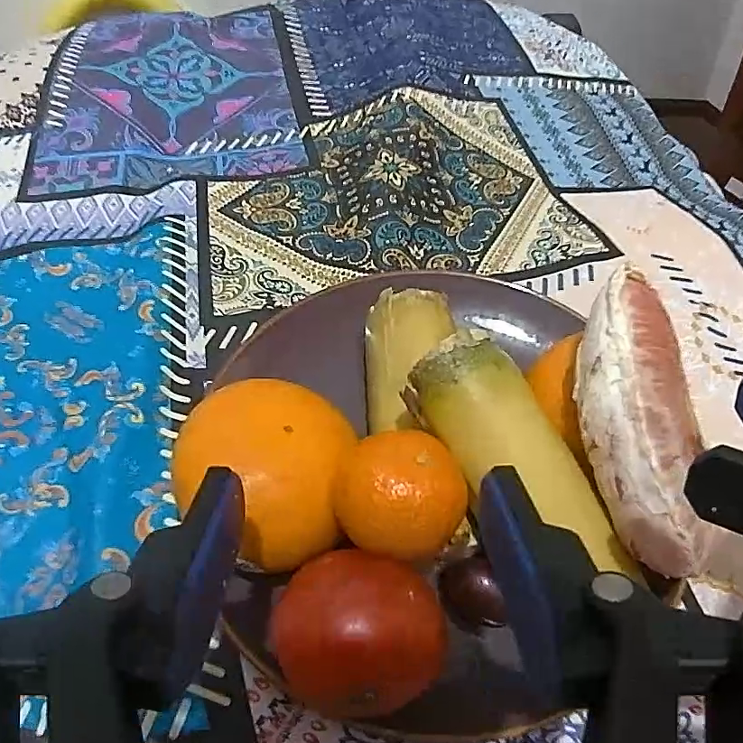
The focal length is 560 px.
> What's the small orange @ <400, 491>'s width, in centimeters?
3.6 centimeters
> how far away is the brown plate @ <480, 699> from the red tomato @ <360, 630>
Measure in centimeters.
6.0 centimeters
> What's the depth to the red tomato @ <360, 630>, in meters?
0.127 meters
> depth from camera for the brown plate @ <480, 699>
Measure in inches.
5.8 inches
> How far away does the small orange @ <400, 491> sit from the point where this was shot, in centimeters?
14.1 centimeters
